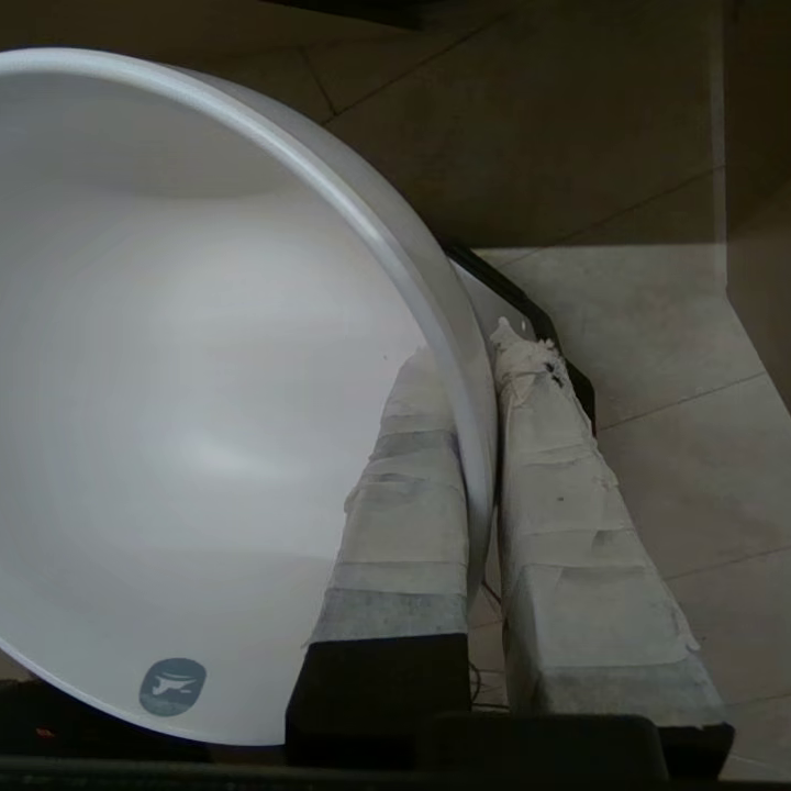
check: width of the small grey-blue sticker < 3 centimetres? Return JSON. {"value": true}
